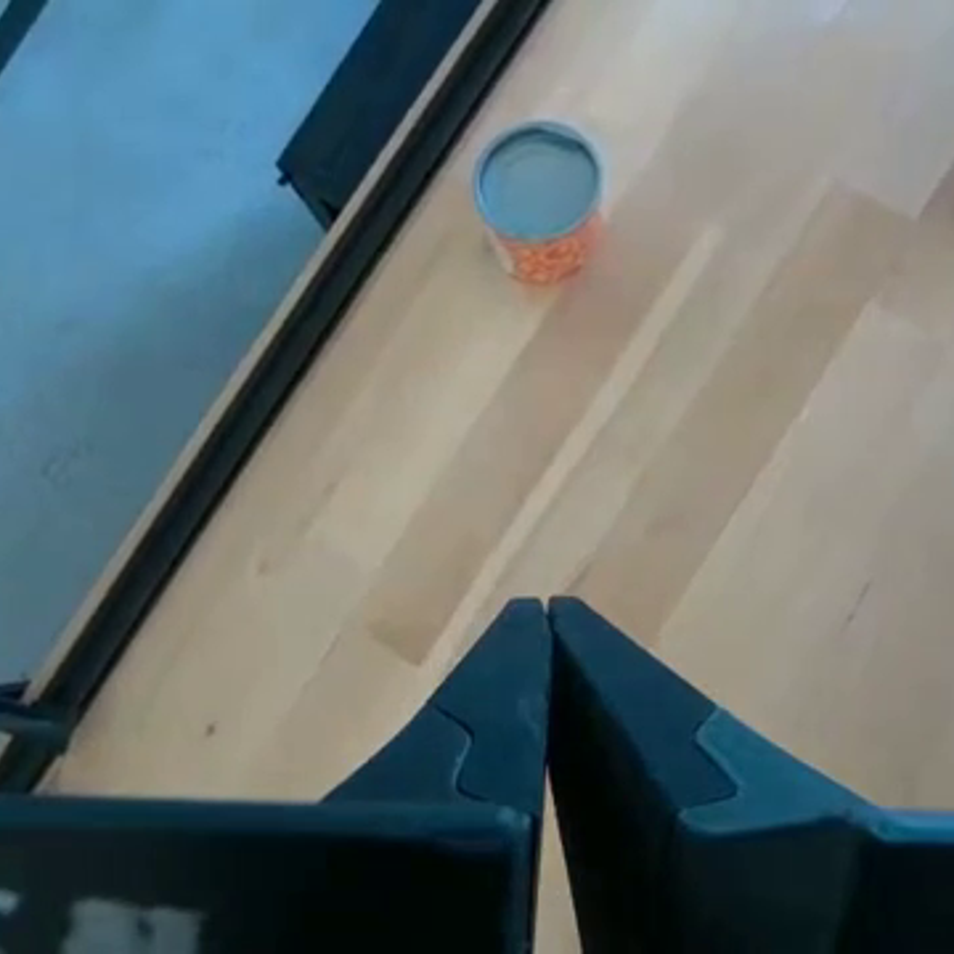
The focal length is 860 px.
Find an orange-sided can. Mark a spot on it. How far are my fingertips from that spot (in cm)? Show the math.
Where the fingertips would meet: pixel (540, 635), depth ≈ 11.0 cm
Orange-sided can: pixel (539, 162), depth ≈ 43.2 cm
Ahead = object depth - fingertip depth = 43.2 - 11.0 = 32.2 cm
Right of the fingertips ≈ 3.0 cm
Down from the fingertips ≈ -18.2 cm
Straight-line distance = √(ahead² + right² + down²) = √(32.2² + 3.0² + (-18.2)²) = 37.1 cm
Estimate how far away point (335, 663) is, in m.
0.467
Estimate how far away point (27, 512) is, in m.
1.444
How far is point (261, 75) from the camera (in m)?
1.502
